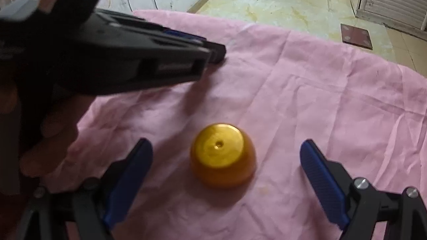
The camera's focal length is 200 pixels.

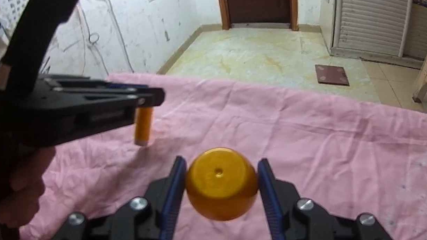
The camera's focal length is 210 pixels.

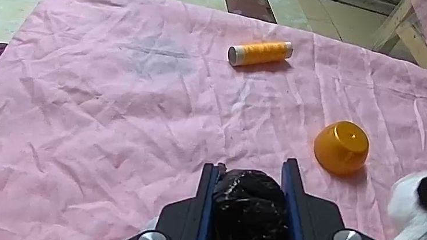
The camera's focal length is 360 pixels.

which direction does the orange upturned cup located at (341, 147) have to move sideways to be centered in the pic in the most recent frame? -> left
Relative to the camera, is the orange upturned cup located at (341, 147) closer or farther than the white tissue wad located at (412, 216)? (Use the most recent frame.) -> farther
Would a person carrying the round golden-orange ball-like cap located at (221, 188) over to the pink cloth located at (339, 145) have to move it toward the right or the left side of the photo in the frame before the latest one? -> right
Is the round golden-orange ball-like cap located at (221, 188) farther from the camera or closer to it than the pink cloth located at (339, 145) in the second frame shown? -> closer
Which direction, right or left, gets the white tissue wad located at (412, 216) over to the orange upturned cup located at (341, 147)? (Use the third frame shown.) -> left
